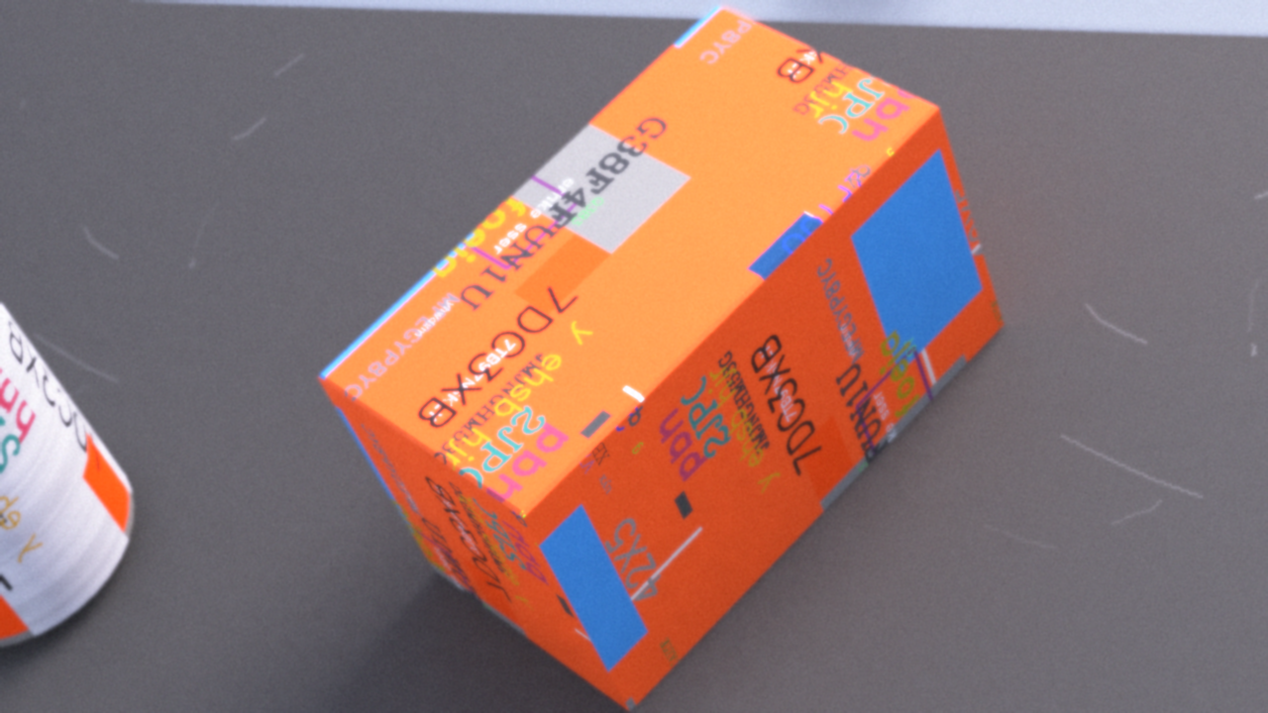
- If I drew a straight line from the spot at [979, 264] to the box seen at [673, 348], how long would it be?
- about 9.0 centimeters
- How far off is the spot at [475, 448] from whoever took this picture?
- about 53.4 centimeters
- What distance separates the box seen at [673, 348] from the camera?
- about 53.5 centimeters
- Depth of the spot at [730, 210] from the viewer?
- about 55.5 centimeters
